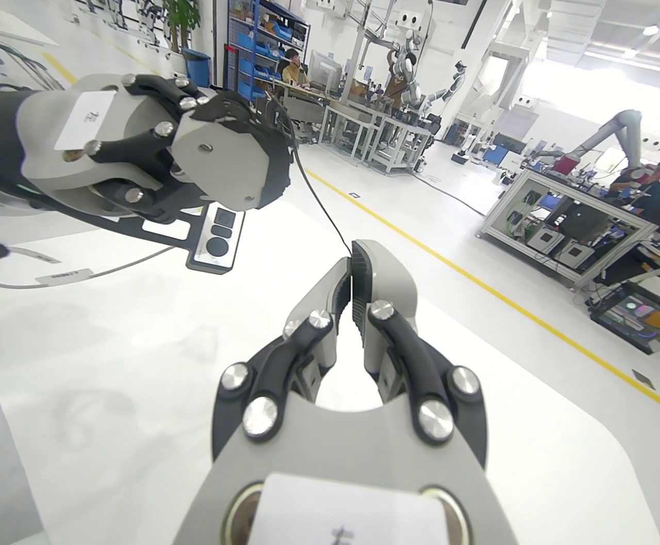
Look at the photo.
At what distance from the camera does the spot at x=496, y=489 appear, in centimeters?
32.3 centimeters
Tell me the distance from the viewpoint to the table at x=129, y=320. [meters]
0.339 meters
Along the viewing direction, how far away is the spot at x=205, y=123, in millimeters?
97 millimeters
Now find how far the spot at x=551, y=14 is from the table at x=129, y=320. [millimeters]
7388 millimeters
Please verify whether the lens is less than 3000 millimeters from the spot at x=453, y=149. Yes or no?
No
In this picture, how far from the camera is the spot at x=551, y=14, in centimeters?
431.4 centimeters
